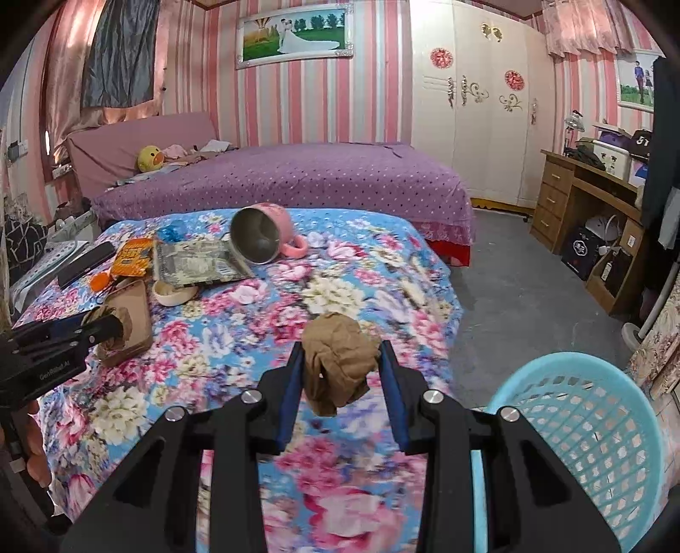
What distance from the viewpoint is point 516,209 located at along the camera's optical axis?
85.42 inches

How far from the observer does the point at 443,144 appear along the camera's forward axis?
1.982 m

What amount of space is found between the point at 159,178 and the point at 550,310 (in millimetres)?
2286

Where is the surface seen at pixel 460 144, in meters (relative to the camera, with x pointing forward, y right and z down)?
(1.962, 1.087, -1.214)

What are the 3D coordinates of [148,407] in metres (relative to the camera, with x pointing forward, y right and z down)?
(0.152, -0.156, 0.104)

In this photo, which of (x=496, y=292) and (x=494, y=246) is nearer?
(x=496, y=292)

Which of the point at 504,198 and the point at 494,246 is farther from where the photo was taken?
the point at 504,198

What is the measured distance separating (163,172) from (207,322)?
1.876m

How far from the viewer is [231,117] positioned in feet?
8.090

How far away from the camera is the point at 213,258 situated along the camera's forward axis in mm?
309

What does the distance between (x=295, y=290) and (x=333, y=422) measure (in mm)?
157

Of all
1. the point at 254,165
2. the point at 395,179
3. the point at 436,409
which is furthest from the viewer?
the point at 254,165

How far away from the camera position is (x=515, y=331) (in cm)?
88.7

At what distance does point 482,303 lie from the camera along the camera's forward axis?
104.5 centimetres

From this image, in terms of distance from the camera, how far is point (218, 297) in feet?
0.901

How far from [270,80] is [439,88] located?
180.8 centimetres

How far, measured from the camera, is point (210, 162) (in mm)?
1579

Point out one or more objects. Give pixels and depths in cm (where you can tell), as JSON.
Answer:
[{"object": "tan phone case", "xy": [136, 314], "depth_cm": 24.1}, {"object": "wooden desk", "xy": [569, 204]}, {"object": "turquoise mesh basket", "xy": [595, 429]}]
